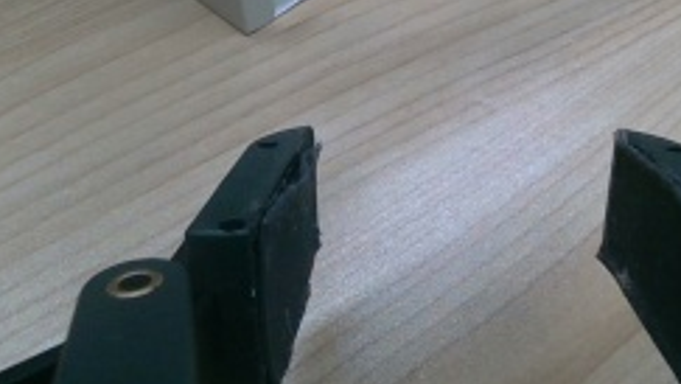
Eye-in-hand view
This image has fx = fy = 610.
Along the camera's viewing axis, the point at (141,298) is three inches out.
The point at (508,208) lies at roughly five inches from the camera.
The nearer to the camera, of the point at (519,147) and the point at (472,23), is the point at (519,147).
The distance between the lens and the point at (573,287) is five inches.
